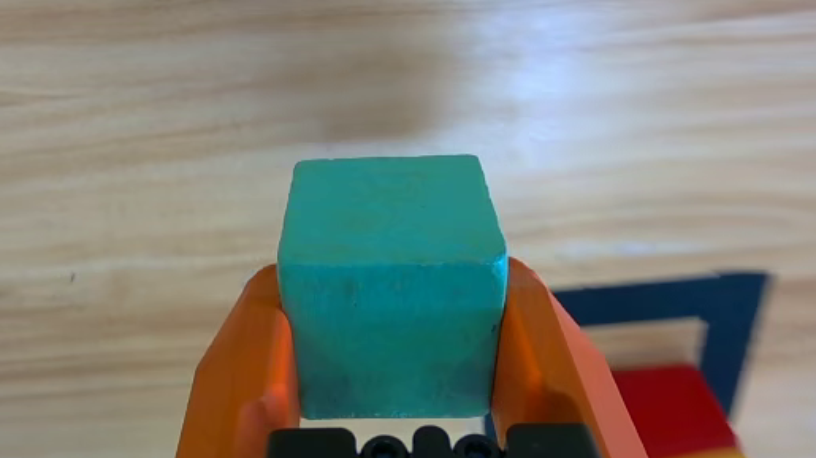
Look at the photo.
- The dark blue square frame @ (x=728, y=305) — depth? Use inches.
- The picture puts the dark blue square frame @ (x=728, y=305) at a depth of 8.8 inches.
